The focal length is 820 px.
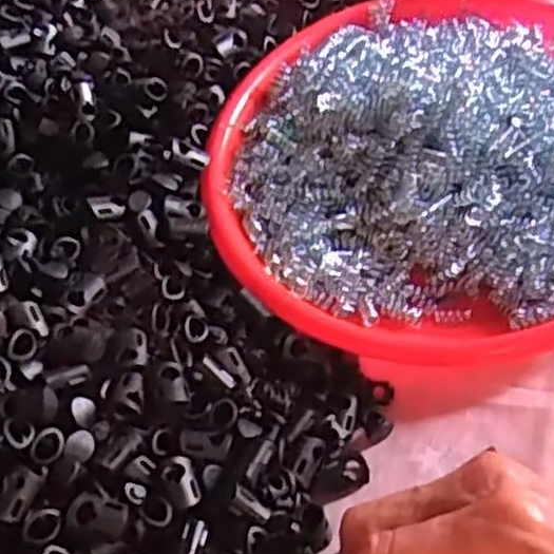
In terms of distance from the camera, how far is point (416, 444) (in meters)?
0.331

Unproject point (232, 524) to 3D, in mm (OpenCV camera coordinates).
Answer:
(-16, 91, 299)

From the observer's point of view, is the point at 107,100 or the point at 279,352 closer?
the point at 279,352

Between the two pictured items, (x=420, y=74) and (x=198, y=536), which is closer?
(x=198, y=536)

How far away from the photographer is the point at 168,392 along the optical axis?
0.323m

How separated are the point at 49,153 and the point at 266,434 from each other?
20.8cm

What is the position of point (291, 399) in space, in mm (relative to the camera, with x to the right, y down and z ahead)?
(7, 52, 341)

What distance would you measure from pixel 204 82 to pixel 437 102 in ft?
0.423

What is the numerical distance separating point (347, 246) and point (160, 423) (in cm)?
11.6

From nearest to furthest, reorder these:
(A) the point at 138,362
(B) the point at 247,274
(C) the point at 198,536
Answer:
(C) the point at 198,536
(A) the point at 138,362
(B) the point at 247,274

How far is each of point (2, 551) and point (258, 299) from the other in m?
0.139

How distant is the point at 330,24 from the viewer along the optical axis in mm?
456

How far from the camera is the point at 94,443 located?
31.3cm

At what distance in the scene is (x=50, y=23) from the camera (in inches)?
19.56

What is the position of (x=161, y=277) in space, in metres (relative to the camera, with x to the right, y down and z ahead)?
(-0.048, 0.001, 0.360)

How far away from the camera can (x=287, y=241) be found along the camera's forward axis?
0.381m

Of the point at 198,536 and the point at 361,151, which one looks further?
the point at 361,151

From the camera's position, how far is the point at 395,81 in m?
0.399

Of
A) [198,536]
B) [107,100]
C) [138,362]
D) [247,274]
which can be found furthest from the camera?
[107,100]

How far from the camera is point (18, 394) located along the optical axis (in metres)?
0.315

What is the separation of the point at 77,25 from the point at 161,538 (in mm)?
320

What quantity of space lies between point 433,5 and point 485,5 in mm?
29

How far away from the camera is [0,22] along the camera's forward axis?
487 mm
